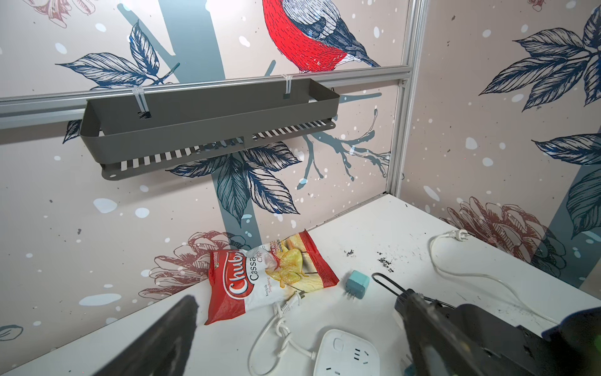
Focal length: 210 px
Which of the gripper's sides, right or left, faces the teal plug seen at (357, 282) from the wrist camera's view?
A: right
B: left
A
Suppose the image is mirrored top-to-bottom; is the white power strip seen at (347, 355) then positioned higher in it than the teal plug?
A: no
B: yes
B
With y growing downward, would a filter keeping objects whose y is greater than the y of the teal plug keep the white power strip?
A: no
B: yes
B
